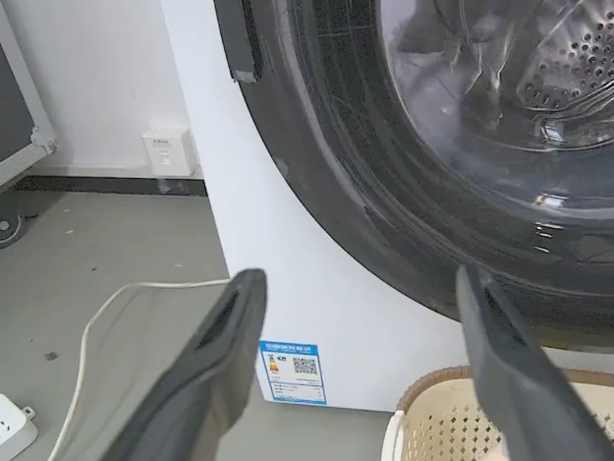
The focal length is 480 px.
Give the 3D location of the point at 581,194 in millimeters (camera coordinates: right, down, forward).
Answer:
(222, -30, 365)

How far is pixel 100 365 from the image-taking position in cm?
75.3

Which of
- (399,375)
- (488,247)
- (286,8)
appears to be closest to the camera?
(286,8)

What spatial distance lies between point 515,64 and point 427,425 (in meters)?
0.337

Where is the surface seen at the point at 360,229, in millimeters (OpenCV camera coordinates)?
(41, 0, 375)

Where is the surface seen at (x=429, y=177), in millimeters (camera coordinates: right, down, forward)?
(94, -41, 365)

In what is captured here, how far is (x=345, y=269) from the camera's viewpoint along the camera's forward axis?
1.462ft

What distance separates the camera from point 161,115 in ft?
3.503

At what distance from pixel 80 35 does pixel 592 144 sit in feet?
3.205

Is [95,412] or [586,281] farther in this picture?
[95,412]

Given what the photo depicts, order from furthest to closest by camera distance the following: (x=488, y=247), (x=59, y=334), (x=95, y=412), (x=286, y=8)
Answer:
1. (x=59, y=334)
2. (x=95, y=412)
3. (x=488, y=247)
4. (x=286, y=8)

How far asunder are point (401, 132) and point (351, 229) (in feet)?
0.276

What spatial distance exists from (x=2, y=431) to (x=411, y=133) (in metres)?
0.635

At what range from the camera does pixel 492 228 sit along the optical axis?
360 mm

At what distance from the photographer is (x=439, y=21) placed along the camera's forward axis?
338 mm

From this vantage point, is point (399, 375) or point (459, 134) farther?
point (399, 375)

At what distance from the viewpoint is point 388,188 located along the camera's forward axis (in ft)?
1.179

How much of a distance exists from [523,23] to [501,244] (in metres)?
0.164

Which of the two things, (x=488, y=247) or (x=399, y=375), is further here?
(x=399, y=375)

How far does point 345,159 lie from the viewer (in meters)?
0.352

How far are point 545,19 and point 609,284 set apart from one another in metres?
0.204

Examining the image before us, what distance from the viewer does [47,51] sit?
3.424 feet

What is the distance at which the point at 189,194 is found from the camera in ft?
3.875
